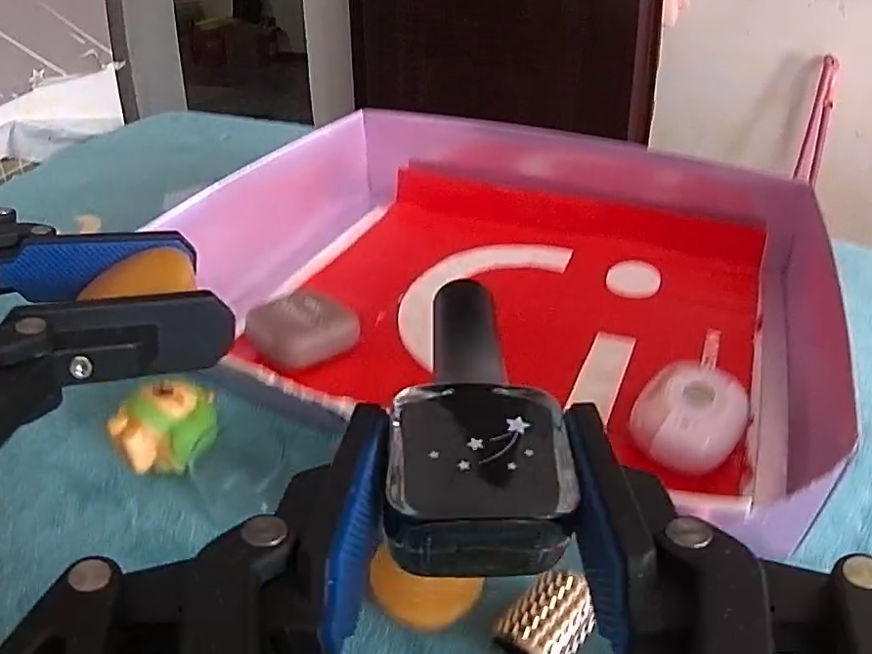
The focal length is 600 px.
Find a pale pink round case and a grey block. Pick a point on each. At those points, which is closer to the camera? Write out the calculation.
Pale pink round case: at (689, 409), depth ≈ 21.9 cm
Grey block: at (303, 324), depth ≈ 27.3 cm
Depths: 21.9 < 27.3
Closer: pale pink round case
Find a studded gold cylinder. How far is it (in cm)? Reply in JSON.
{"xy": [545, 622], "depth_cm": 15.2}
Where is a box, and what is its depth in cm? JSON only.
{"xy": [824, 333], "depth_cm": 22.1}
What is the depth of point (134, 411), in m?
0.210
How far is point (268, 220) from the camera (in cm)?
34.6
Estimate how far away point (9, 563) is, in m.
0.167
